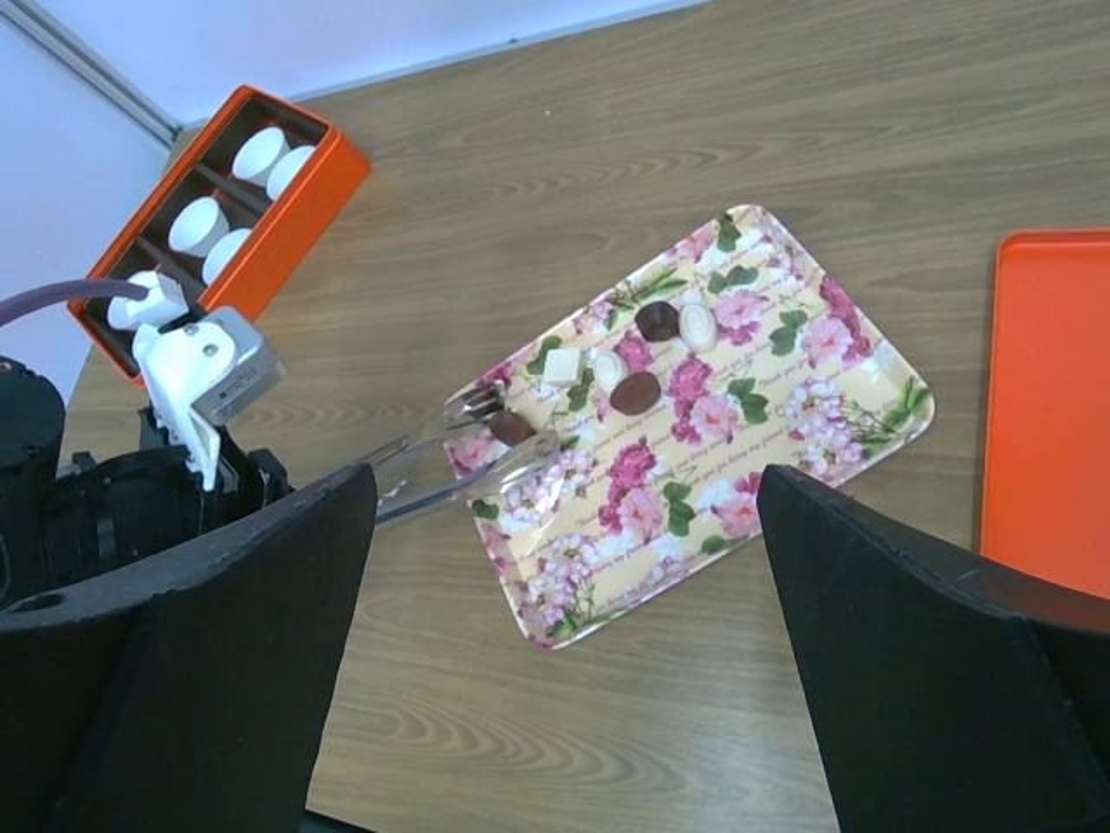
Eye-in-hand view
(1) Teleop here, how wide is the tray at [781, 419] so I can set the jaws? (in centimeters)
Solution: Roughly 30 cm.
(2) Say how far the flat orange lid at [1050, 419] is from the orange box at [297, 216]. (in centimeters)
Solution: Roughly 64 cm.
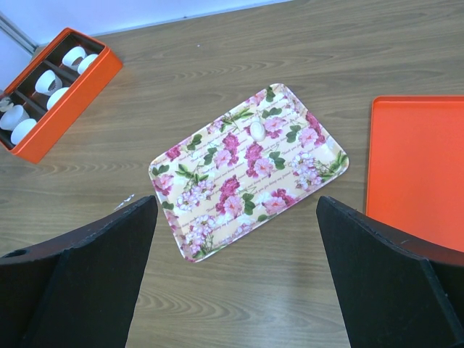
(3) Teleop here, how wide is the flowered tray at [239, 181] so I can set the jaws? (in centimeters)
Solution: Roughly 30 cm.
